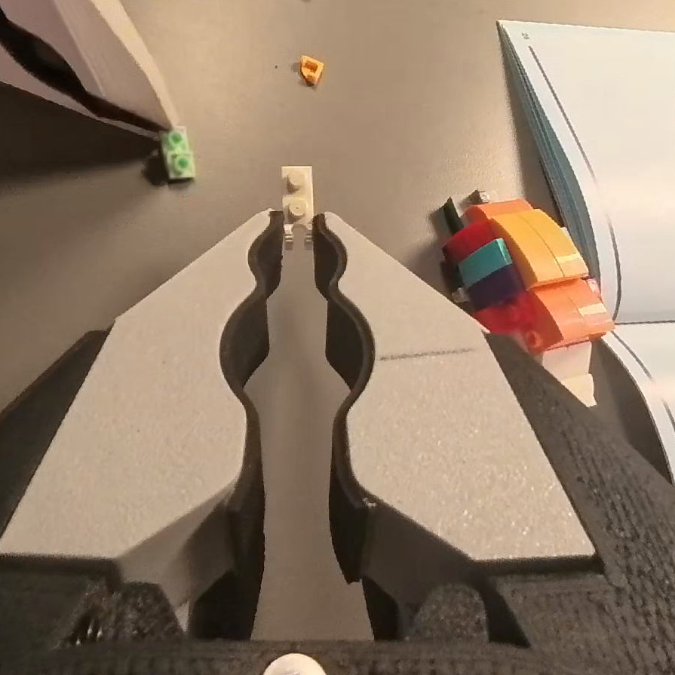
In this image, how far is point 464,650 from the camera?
0.187ft

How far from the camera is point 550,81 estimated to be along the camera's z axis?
218 millimetres

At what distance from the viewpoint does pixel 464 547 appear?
0.069m

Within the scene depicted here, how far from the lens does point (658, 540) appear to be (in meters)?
0.071

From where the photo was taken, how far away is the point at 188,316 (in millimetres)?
98

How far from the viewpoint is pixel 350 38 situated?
0.689 feet

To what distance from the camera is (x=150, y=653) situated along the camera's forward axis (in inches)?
2.17

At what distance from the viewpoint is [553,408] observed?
86 millimetres

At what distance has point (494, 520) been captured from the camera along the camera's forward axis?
0.072 metres
